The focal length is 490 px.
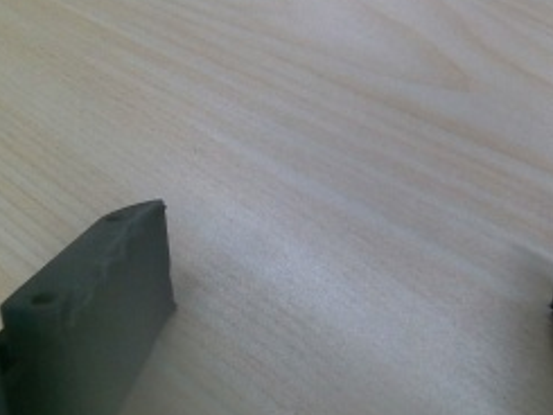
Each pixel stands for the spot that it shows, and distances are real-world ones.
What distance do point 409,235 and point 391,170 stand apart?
20mm

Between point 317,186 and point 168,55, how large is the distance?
68mm

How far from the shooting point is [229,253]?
12.2 cm

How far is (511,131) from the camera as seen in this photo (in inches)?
5.40

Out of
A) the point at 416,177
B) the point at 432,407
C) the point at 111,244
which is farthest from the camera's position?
the point at 416,177

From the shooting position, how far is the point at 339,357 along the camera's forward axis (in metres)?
0.108

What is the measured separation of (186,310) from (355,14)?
11.2 cm

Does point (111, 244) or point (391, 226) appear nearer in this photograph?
point (111, 244)

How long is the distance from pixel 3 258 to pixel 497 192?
126mm

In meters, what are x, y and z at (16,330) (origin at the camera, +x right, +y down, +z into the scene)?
(-0.032, 0.015, 0.064)

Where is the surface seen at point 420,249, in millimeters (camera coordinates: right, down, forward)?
(36, 10, 120)

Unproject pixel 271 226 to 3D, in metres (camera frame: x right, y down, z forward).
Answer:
(-0.001, 0.005, 0.125)

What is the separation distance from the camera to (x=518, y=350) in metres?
0.108

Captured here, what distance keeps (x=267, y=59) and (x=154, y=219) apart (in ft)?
0.273

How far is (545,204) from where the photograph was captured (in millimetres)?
125

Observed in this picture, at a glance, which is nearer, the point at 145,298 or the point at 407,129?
the point at 145,298

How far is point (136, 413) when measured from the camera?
0.106 metres

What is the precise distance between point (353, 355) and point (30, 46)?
0.449 feet

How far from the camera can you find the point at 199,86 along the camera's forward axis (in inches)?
5.91

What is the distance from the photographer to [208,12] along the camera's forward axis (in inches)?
6.60

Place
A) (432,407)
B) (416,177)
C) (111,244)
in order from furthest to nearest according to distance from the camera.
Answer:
(416,177) → (432,407) → (111,244)

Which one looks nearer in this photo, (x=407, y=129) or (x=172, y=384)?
(x=172, y=384)

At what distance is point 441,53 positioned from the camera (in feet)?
0.501
